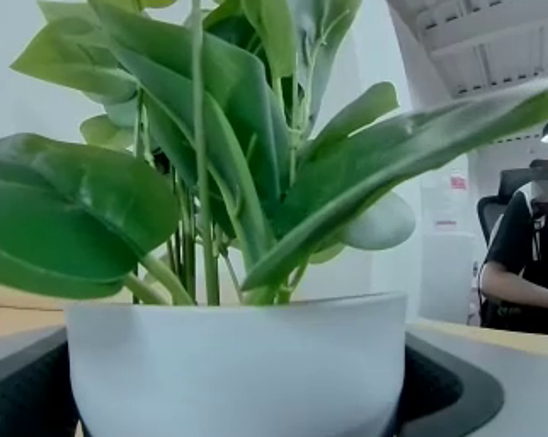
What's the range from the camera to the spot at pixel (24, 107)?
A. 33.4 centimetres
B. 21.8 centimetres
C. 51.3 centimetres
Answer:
A
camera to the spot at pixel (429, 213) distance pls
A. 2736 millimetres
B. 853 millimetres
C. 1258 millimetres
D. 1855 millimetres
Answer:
C
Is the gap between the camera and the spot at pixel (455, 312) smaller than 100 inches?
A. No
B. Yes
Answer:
B
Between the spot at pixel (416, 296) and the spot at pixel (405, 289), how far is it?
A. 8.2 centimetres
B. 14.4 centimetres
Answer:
B
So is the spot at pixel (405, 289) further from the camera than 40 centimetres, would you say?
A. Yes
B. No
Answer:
A
